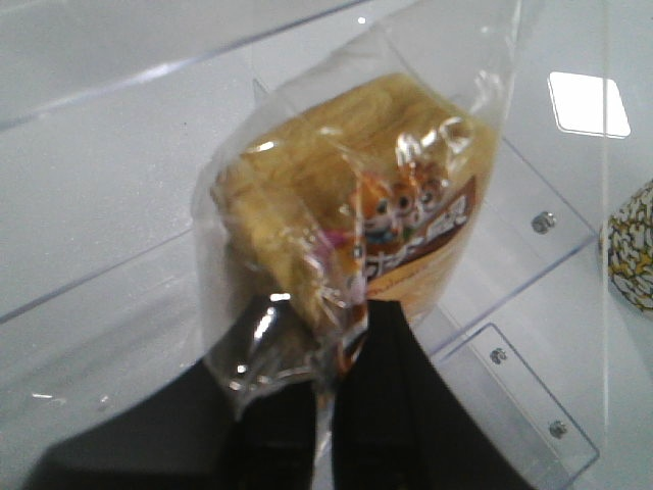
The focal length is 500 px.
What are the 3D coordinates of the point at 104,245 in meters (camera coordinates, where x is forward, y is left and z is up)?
(0.287, 0.127, -0.013)

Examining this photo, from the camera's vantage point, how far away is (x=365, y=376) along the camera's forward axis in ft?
0.280

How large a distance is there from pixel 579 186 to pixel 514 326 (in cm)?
12.8

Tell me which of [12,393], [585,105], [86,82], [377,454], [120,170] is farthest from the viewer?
[585,105]

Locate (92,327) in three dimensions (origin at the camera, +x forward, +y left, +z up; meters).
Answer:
(0.265, 0.123, -0.055)

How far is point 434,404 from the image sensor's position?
8.0cm

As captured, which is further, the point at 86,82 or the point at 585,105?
the point at 585,105

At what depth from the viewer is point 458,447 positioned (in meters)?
0.071

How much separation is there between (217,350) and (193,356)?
7.43 inches

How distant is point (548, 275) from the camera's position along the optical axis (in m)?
0.327

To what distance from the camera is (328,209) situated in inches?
4.24

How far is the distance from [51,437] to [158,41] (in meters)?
0.274

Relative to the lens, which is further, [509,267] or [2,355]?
[509,267]

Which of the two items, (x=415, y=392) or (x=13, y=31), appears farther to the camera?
(x=13, y=31)

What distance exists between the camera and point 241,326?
93 mm

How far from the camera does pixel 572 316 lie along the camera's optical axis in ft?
1.033

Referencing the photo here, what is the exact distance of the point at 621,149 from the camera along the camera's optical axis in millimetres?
389

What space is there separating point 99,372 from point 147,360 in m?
0.023

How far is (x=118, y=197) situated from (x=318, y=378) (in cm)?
25.3

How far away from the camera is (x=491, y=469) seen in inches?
2.68

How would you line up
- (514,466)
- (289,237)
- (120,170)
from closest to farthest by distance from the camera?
(289,237) < (514,466) < (120,170)

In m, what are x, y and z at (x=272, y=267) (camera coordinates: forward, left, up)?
(0.096, 0.010, -0.009)

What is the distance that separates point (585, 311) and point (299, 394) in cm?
29.0
